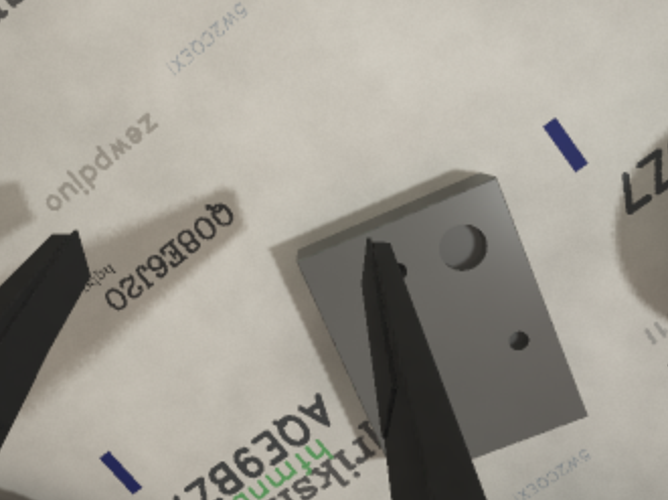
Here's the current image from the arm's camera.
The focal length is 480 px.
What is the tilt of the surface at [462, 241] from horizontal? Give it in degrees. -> 0
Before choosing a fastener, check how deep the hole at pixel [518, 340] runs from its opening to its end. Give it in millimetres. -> 4
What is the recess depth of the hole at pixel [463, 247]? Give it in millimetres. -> 5
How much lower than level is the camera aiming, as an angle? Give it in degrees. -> 76
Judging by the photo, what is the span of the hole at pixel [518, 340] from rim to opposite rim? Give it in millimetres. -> 7
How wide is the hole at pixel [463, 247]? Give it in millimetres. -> 15
